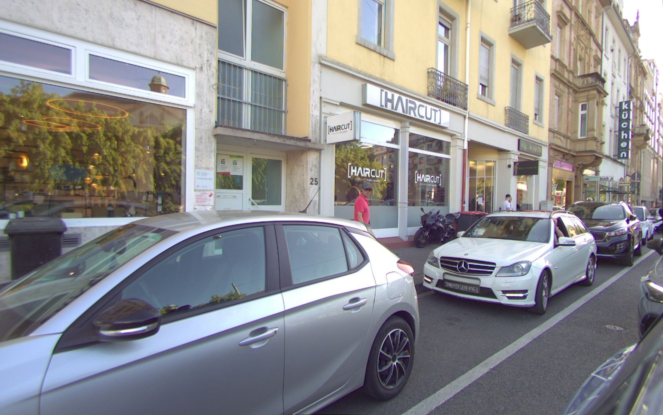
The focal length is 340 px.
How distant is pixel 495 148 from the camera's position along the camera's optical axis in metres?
15.3

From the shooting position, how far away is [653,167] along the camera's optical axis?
45785mm

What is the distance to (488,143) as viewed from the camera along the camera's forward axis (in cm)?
1525

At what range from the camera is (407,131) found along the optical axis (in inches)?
397

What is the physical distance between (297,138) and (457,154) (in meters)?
7.09

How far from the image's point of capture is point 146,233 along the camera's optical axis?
1.93 metres

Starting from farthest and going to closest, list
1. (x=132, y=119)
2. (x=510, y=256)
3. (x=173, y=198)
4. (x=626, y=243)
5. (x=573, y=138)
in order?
(x=573, y=138) → (x=132, y=119) → (x=626, y=243) → (x=173, y=198) → (x=510, y=256)

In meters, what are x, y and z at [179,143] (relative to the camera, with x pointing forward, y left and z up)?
(6.69, 2.88, 1.13)

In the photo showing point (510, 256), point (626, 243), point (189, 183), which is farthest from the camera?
point (626, 243)

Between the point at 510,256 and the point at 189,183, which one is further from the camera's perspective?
the point at 189,183

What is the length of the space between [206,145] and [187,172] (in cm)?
58

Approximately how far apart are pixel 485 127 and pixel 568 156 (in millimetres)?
10801

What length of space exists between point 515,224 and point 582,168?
62.4ft

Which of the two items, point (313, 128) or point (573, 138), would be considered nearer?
point (313, 128)

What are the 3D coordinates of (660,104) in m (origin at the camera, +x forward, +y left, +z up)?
(50.42, -49.06, 13.98)

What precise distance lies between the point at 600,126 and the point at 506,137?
40.4 ft

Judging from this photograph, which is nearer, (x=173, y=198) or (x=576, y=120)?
(x=173, y=198)

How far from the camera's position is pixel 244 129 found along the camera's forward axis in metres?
6.43

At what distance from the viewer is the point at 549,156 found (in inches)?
713

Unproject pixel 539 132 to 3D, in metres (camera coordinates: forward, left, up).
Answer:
(17.01, -10.53, 3.36)

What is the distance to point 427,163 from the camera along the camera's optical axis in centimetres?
1474

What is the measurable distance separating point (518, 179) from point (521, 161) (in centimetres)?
82

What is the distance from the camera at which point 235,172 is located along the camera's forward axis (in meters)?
7.48
